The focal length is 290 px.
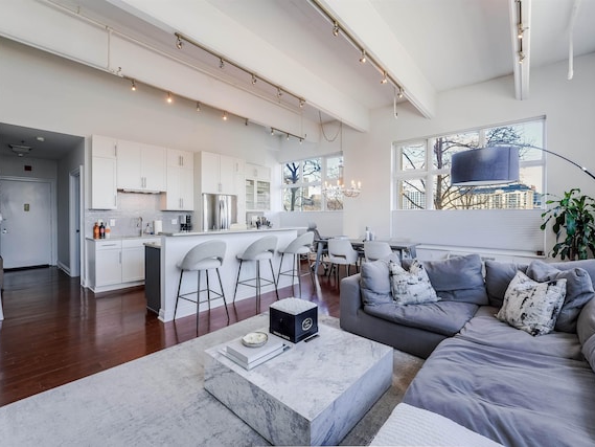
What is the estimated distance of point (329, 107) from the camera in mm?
5209

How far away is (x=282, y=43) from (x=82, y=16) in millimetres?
2385

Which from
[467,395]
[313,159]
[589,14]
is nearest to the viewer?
[467,395]

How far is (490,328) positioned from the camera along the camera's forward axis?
2.20 m

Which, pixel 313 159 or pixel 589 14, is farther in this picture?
pixel 313 159

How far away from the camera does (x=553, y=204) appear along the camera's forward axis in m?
4.54

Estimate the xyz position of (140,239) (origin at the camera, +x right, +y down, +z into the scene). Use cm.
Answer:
(-274, 27, 496)

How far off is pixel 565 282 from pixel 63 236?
818 centimetres

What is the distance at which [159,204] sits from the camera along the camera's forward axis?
575cm

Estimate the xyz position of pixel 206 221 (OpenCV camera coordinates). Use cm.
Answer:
(-192, -4, 603)

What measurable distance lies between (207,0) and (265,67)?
1004 millimetres

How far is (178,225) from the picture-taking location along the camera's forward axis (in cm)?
606

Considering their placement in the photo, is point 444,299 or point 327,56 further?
point 327,56

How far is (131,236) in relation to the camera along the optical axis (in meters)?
5.20

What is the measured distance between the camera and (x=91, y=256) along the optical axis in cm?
469

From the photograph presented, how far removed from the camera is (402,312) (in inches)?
102

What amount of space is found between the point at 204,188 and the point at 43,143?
2897 millimetres

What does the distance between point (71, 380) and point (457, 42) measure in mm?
5598

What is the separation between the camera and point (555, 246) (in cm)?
416

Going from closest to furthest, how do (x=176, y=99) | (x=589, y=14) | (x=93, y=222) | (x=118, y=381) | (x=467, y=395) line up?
1. (x=467, y=395)
2. (x=118, y=381)
3. (x=589, y=14)
4. (x=93, y=222)
5. (x=176, y=99)

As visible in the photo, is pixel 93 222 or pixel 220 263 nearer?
pixel 220 263

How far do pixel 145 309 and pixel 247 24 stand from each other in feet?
12.4

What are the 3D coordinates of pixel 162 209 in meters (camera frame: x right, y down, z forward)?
(-2.73, -0.27, 5.76)
